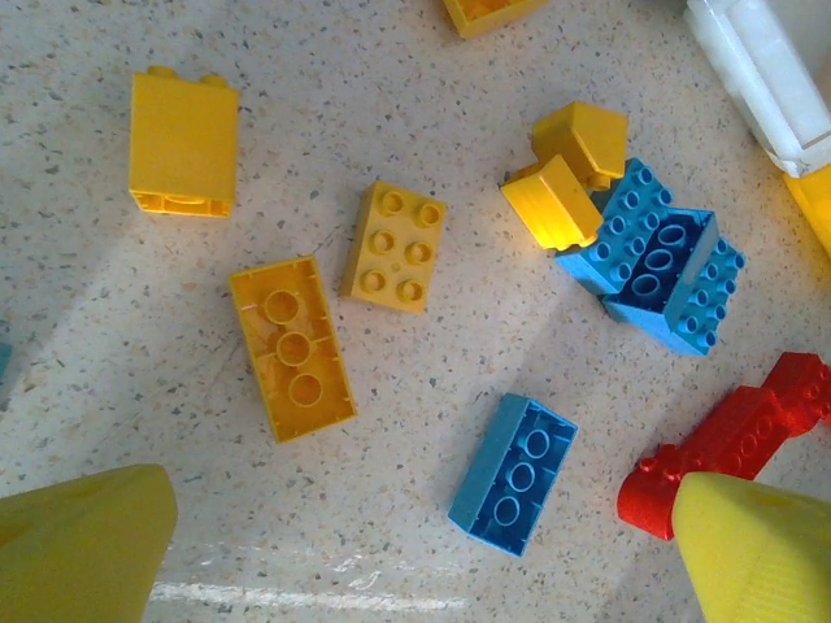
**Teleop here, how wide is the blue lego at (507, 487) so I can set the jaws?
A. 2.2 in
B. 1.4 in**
B.

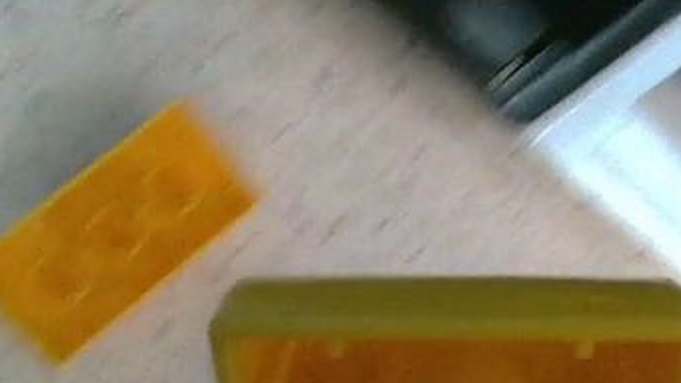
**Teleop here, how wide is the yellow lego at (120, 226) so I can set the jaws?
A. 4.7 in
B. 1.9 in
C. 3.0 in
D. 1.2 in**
D.

